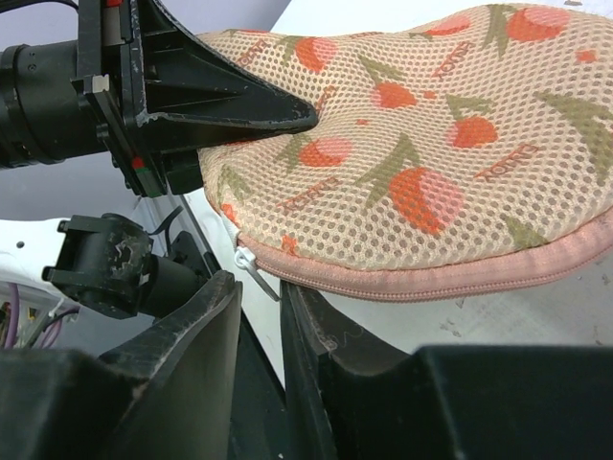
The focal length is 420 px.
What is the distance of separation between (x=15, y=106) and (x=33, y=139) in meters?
0.016

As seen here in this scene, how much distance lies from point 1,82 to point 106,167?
495 mm

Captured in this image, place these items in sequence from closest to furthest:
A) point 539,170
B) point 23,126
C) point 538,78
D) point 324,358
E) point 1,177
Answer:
point 324,358
point 539,170
point 538,78
point 23,126
point 1,177

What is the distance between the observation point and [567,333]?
0.225 meters

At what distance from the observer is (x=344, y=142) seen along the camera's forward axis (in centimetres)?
16.9

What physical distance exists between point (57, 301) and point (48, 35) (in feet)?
1.349

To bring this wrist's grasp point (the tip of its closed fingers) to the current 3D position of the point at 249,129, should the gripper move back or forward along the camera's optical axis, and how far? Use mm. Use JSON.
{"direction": "forward", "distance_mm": 39}

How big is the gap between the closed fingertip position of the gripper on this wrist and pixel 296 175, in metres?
0.041

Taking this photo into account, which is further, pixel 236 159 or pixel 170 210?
pixel 170 210

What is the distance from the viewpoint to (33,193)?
1.969 feet

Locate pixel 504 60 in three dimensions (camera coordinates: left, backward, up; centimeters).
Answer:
(-7.9, -17.3, 6.8)

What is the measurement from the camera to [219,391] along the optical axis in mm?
90

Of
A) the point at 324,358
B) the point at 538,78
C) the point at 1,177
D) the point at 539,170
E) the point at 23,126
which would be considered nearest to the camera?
the point at 324,358

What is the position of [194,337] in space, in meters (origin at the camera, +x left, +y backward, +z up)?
(0.023, -0.083, -0.022)

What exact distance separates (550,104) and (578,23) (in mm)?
41

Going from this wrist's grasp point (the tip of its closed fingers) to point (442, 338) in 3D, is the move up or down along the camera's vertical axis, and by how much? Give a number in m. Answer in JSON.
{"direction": "down", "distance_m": 0.049}

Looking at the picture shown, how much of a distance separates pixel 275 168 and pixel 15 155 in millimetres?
137

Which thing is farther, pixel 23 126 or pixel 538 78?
pixel 23 126

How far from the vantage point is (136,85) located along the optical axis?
17.4cm

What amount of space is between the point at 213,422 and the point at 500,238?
93 mm

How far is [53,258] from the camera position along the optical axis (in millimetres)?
349

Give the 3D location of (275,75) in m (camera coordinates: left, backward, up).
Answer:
(0.016, -0.207, 0.077)

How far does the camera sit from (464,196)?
134 millimetres

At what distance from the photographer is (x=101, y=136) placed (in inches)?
6.84

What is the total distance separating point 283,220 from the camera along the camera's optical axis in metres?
0.136

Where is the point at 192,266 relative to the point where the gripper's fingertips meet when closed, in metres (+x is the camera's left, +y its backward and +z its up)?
(0.114, -0.322, -0.024)

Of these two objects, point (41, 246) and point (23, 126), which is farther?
point (41, 246)
